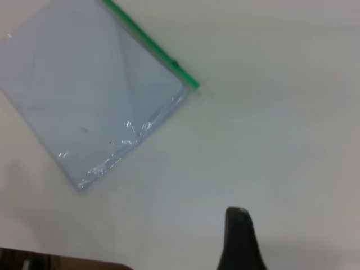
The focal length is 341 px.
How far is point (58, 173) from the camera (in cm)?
50.9
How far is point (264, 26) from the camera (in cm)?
53.0
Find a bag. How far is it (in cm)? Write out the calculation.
Pixel: (89, 95)
Opposite edges: (30, 125), (143, 32)
Span in the image = sqrt((143 - 30)^2 + (125 - 32)^2) = 146 px
Physical span: about 23.1 cm
Distance from the camera = focal length * physical span / span in the image = 341 * 23.1 / 146 = 54.0 cm
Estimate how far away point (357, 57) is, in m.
0.49
